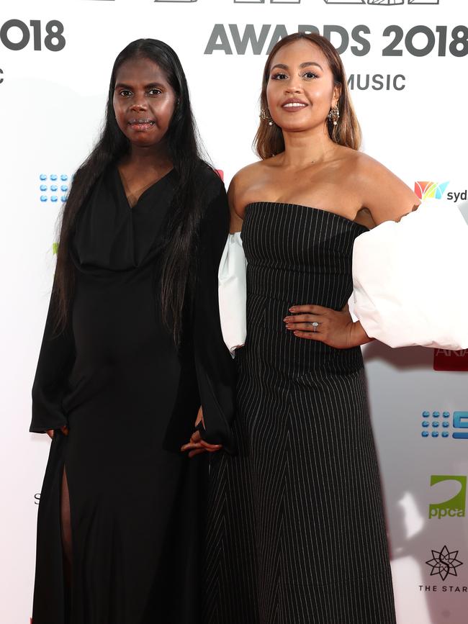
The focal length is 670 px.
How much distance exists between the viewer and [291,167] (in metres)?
1.78

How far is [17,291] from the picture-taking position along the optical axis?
2334 mm

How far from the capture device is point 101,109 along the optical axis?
221 centimetres

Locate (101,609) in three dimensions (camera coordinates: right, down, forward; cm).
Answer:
(-36, 80, 180)

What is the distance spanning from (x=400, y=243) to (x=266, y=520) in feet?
2.56

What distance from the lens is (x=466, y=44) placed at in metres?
2.15

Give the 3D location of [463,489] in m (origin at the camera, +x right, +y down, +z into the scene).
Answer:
(0.82, 0.63, 2.39)

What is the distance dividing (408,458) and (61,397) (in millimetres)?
1242

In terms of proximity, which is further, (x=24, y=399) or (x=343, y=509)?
(x=24, y=399)

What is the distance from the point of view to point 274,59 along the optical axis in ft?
5.73

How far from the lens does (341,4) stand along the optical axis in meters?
2.13

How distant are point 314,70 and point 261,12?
579 mm

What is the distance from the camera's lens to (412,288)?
1.60m

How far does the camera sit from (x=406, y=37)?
2.16 meters

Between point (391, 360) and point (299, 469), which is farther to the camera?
point (391, 360)

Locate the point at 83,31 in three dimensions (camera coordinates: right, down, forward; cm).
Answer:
(-49, -90, 216)

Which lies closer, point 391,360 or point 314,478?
point 314,478

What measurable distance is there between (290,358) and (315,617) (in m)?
0.65

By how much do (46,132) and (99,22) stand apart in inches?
15.3

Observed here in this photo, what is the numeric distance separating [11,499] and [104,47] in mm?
1604

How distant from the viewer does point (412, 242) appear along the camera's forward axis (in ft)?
5.24
